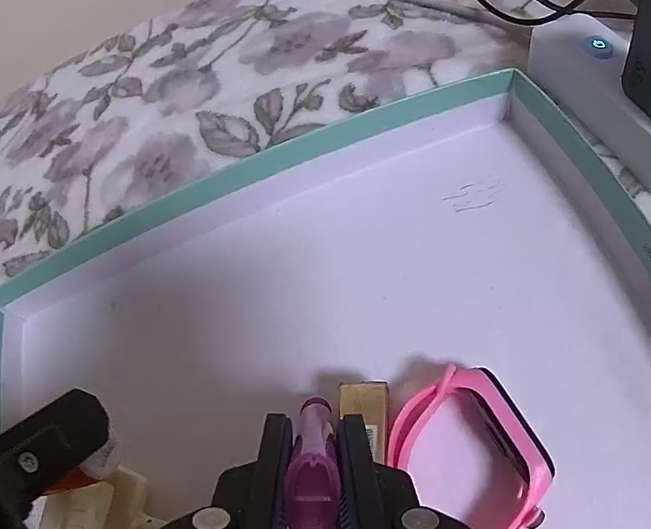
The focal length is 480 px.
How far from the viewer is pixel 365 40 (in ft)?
0.905

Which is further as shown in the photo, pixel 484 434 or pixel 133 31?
pixel 133 31

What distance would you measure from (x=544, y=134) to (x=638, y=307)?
87 mm

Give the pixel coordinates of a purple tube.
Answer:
(311, 494)

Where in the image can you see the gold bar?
[365,404]

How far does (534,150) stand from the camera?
207mm

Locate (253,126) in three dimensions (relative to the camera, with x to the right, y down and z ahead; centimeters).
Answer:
(-4.0, -7.7, 25.7)

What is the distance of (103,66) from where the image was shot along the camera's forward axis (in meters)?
0.349

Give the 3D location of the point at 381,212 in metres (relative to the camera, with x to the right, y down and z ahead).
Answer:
(0.024, -0.023, 0.208)

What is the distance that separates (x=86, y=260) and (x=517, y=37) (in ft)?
0.895

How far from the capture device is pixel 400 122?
20.9cm

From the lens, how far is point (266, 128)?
254 millimetres

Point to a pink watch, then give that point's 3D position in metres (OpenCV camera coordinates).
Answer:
[470, 455], at (0.051, 0.065, 0.150)

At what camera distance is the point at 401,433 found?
0.474 feet

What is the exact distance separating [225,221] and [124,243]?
5.0 centimetres

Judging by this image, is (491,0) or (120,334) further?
(491,0)

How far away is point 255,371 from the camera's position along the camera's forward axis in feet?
0.602

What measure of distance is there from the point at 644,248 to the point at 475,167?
8.5 cm

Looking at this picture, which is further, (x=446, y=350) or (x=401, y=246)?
(x=401, y=246)

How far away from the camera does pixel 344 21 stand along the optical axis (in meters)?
0.293
